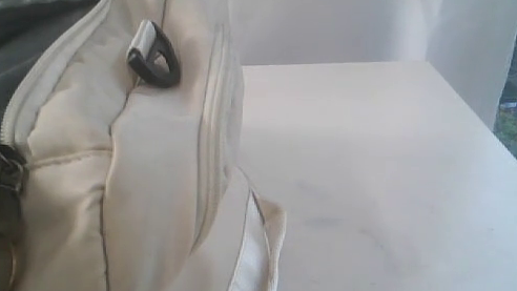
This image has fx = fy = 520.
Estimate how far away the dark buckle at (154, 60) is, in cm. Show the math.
True size ≈ 3.1 cm
Edge pixels: (136, 36), (174, 86)
Apparent size = sqrt((174 - 136)^2 + (86 - 36)^2) = 63 px
Depth = focal length * true size / apparent size = 520 * 3.1 / 63 = 25.6 cm
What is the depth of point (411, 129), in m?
0.549
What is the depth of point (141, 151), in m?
0.192
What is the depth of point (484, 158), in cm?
50.0
